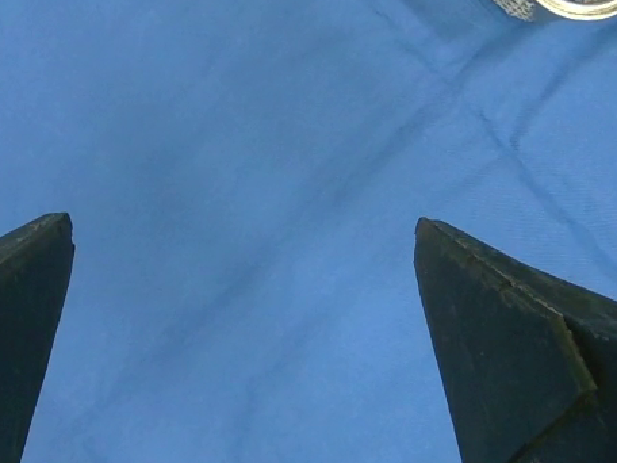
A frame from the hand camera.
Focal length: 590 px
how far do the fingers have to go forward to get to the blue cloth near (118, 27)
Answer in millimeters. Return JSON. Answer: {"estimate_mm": 192}
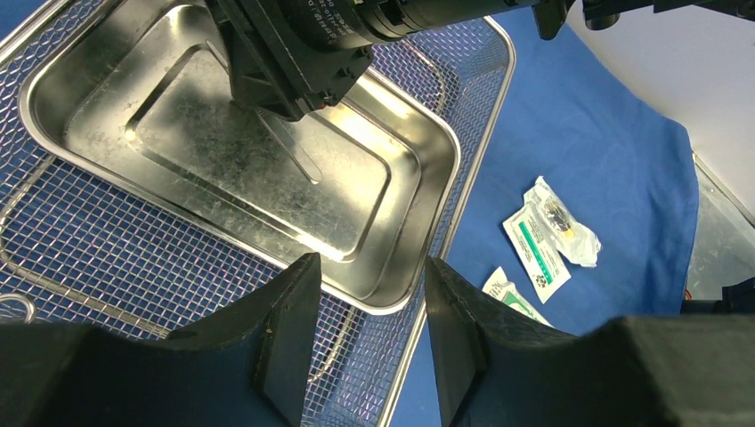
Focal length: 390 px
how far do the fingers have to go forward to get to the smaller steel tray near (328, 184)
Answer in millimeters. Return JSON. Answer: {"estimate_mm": 124}
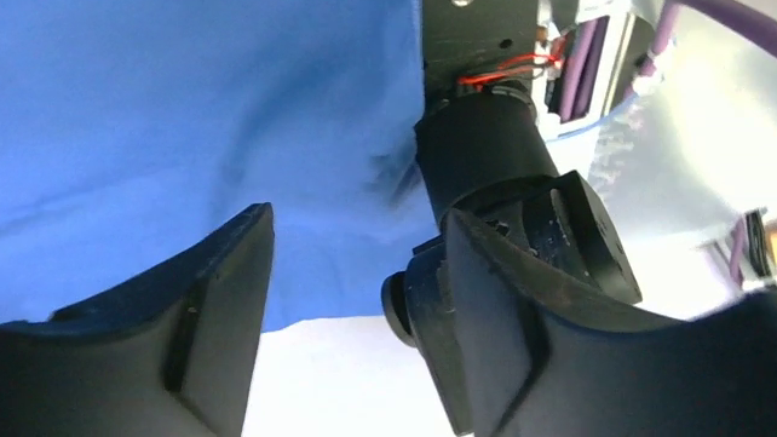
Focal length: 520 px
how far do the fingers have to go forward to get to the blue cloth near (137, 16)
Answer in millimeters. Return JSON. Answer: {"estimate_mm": 88}
